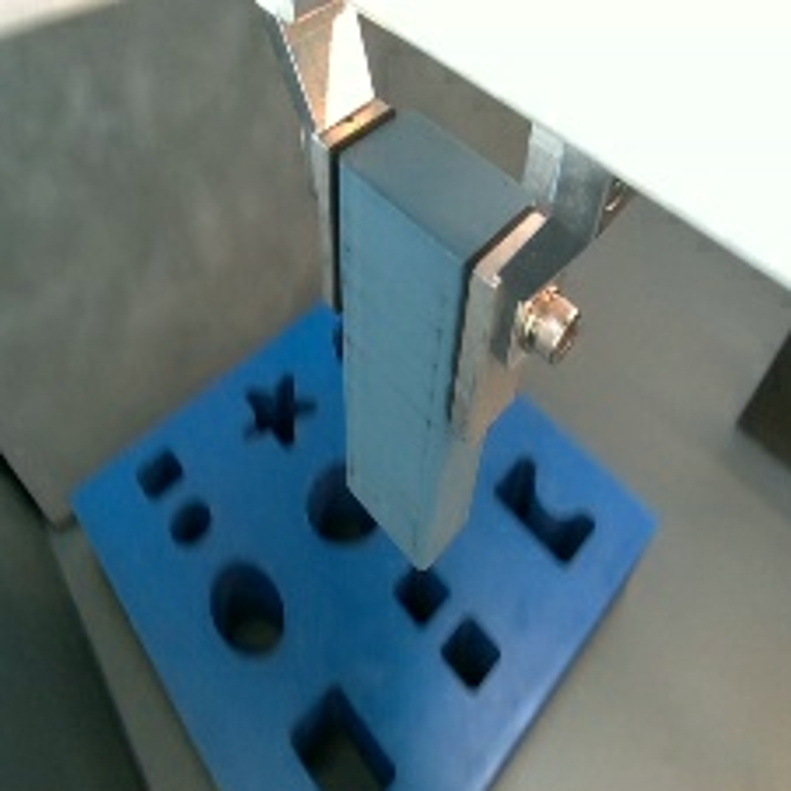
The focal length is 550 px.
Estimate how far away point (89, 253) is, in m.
0.342
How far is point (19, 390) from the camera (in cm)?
32.7
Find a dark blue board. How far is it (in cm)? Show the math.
Position in the image: (295, 649)
Opposite edges: (175, 415), (509, 749)
Apparent size = √((509 − 175)² + (749 − 415)²) = 472 px
Actual size ≈ 22.6 cm
Depth = focal length × actual size / apparent size = 550 × 22.6 / 472 = 26.3 cm
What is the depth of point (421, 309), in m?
0.124
